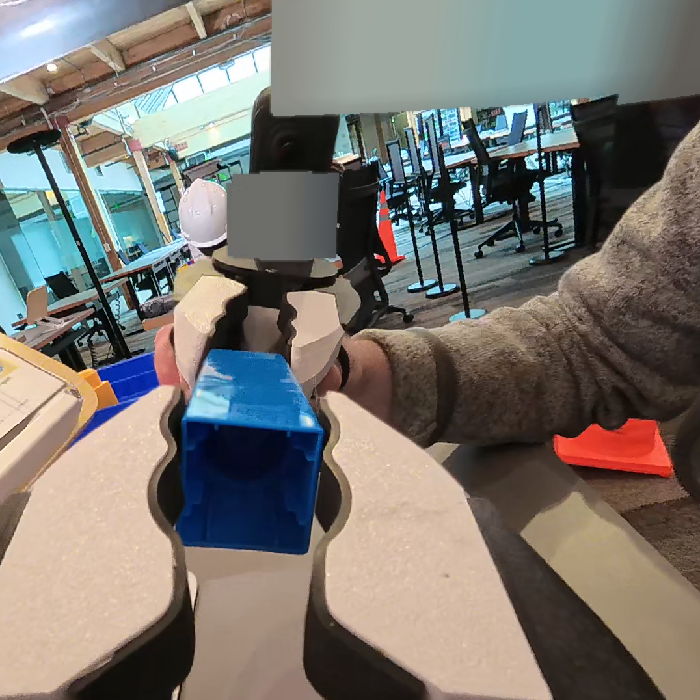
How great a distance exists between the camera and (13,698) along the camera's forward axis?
1.91 inches

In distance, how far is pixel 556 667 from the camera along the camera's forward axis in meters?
0.07

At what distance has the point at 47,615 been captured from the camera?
5.9cm

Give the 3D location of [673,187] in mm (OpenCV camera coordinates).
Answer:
(195, -93, 401)

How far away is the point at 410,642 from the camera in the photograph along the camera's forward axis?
6.5 cm

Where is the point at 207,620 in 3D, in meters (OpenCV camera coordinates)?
(-0.103, 0.197, 0.337)

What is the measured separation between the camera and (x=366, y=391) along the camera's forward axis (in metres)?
0.38

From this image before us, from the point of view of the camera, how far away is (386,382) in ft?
1.27

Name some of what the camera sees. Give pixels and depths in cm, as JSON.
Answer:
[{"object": "hollow-bottomed end block", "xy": [250, 482], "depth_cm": 11.4}, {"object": "grey knit sleeve", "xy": [608, 303], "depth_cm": 43.7}]

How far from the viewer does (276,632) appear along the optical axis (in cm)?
31.7

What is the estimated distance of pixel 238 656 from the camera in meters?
0.30
